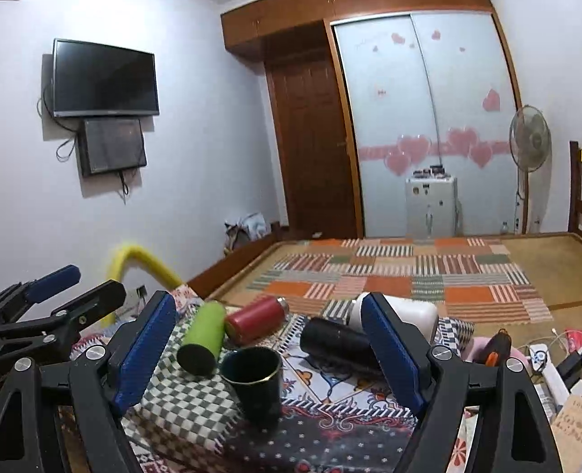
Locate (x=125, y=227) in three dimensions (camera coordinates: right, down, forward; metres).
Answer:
(-0.907, -0.041, 1.355)

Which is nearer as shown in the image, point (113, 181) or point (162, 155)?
point (113, 181)

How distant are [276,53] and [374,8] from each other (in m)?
1.240

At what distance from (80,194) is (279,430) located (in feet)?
4.471

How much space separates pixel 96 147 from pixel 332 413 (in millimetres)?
1431

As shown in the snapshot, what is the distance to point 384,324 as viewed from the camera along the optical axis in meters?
0.089

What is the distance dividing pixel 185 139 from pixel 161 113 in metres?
0.283

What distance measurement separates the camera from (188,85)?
178.5 centimetres

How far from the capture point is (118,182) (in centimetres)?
130.3

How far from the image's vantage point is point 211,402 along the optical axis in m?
0.339

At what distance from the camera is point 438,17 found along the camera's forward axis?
1503 mm

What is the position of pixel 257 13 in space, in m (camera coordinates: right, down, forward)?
(-0.258, -2.065, 1.987)

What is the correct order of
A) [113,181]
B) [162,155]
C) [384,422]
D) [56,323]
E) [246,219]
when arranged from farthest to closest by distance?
[246,219]
[162,155]
[113,181]
[384,422]
[56,323]

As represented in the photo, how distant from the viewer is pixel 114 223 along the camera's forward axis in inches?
50.68

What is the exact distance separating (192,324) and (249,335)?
0.104m

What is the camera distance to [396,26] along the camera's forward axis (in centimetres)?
168.5

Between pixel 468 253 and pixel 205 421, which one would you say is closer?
pixel 205 421

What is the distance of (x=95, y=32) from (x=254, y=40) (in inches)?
60.77

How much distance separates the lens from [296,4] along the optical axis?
1.846m

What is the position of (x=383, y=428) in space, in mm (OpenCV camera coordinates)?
(116, 230, 266)

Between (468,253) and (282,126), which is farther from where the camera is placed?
(282,126)

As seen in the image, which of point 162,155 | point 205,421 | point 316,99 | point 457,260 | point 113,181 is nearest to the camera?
point 205,421

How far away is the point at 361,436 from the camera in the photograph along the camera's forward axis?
26.0 cm
